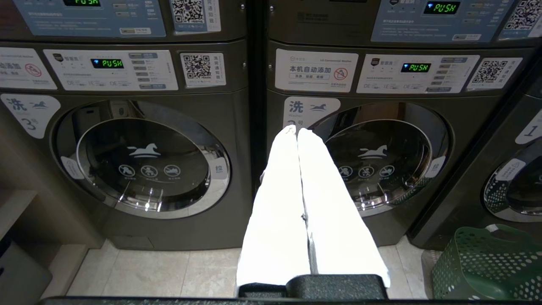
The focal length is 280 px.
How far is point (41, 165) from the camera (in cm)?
91.3
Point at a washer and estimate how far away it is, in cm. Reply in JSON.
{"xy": [142, 136], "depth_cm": 82.4}
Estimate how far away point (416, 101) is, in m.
0.738
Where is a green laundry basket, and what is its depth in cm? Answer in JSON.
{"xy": [488, 267], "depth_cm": 117.3}
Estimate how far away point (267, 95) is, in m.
0.748
